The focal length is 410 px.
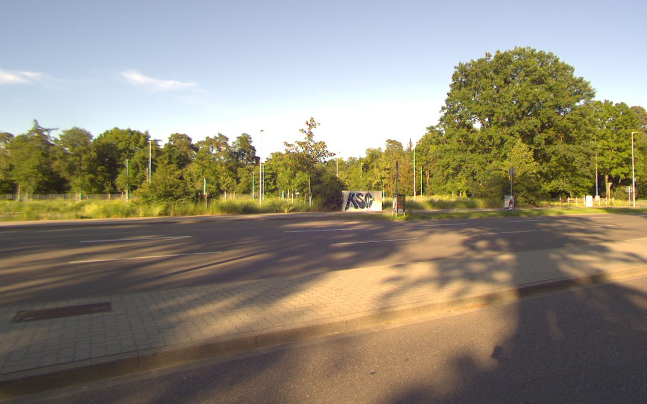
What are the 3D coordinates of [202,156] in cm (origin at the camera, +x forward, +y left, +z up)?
(2570, 748, 270)

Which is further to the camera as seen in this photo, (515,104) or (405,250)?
(515,104)

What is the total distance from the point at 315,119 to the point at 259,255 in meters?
21.0

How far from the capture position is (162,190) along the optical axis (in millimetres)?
23635

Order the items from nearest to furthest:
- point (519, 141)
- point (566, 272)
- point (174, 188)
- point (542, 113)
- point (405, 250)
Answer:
point (566, 272), point (405, 250), point (174, 188), point (519, 141), point (542, 113)

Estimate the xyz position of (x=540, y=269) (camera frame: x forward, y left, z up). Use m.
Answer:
(6.66, -3.53, -1.06)

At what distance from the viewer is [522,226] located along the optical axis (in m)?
15.4

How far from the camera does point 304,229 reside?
14.1 metres

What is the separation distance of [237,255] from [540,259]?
236 inches

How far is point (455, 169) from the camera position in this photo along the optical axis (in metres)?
53.2

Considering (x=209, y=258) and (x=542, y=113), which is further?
(x=542, y=113)

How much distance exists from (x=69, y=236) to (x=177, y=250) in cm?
505

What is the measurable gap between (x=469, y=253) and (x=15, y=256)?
9.36 m

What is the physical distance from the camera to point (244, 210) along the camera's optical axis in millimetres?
25373

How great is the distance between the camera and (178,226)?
1577 cm

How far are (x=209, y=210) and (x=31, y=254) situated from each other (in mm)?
15447

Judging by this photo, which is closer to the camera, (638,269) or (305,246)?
(638,269)

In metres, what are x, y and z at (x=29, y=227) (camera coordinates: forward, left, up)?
(15.08, 10.40, -0.87)

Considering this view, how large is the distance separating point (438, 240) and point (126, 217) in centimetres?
1415

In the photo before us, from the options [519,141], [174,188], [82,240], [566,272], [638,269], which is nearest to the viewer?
[566,272]

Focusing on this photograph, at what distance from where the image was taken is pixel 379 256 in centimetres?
881

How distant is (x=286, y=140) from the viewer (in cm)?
2915

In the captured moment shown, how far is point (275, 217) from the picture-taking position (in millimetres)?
20144
